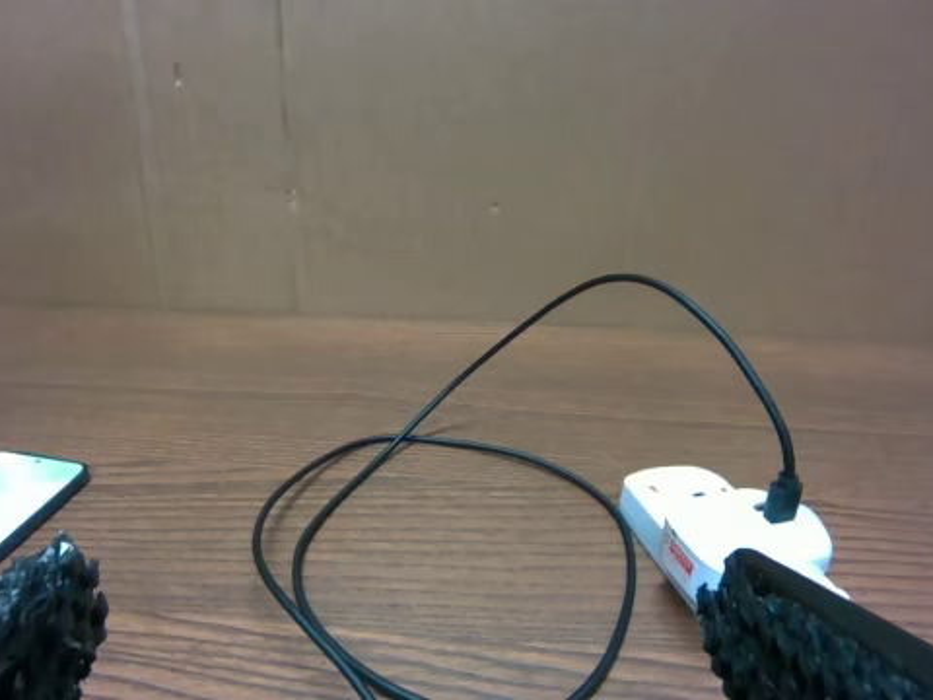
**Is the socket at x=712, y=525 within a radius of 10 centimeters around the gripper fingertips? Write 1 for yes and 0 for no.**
0

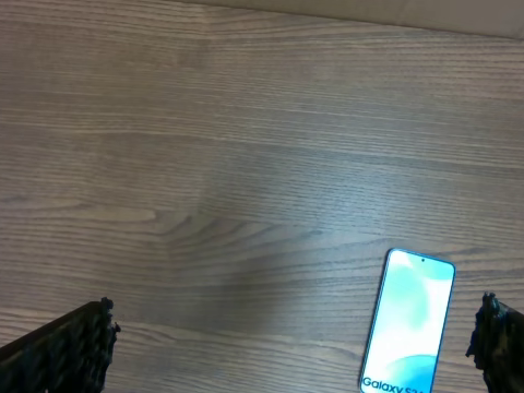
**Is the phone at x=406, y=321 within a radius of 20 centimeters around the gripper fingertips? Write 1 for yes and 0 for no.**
0

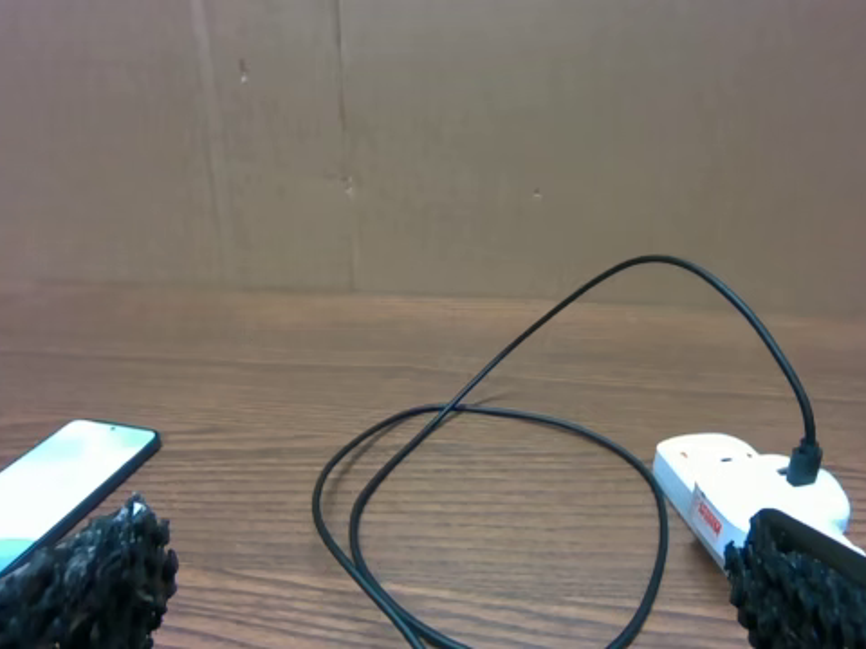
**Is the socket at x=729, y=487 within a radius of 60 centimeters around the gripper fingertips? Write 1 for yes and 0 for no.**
1

